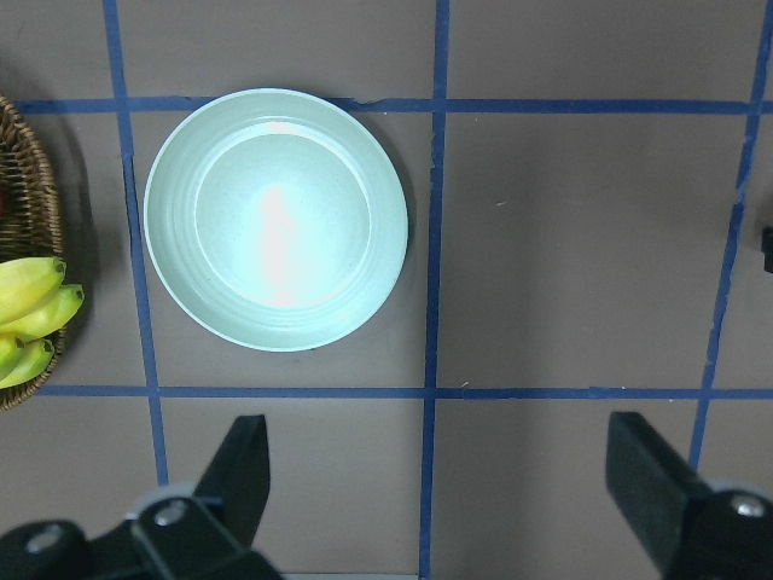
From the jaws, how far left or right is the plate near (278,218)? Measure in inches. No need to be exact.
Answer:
left 4
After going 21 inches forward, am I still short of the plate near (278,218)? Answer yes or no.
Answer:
no
